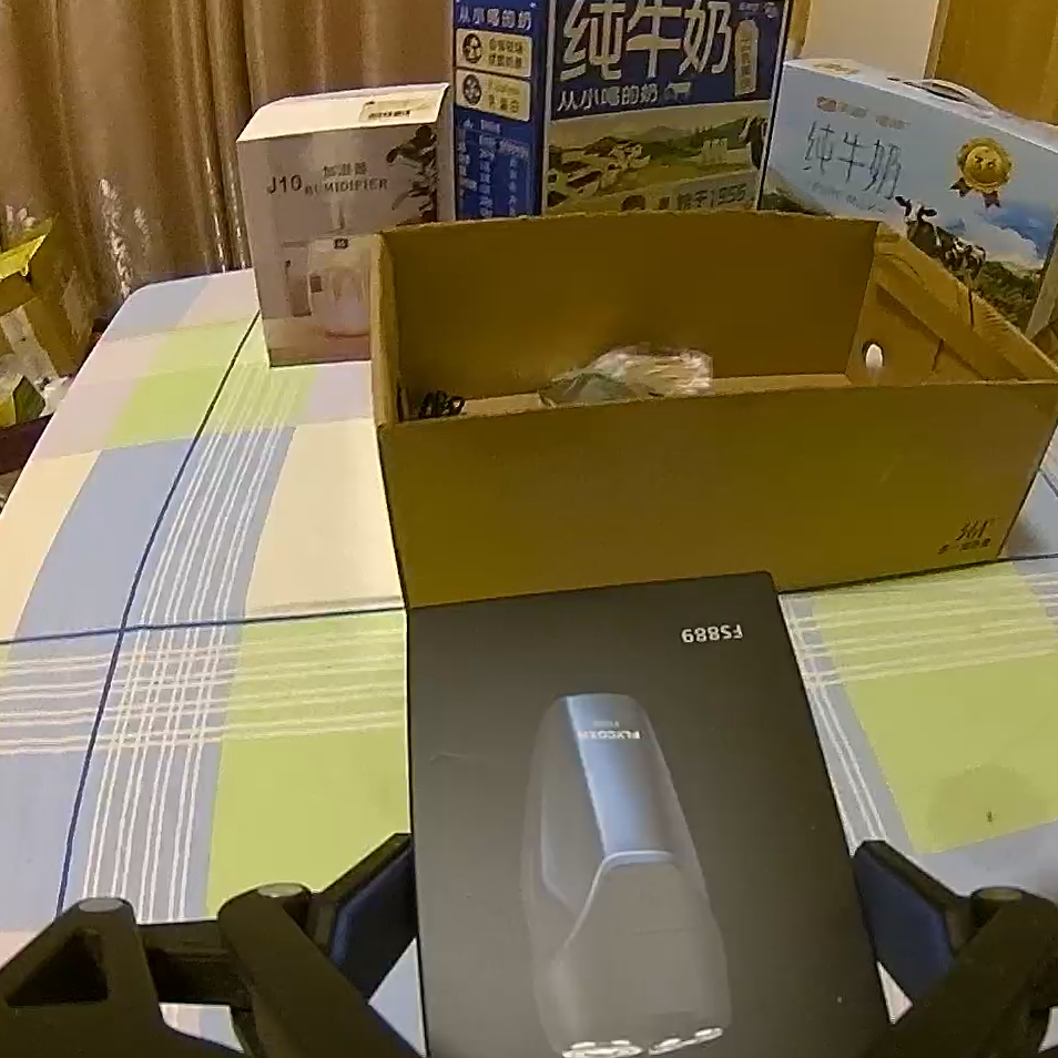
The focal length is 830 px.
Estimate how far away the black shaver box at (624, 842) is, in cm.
14.6
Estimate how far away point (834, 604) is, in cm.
42.9
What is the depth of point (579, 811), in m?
0.142
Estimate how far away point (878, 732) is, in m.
0.375
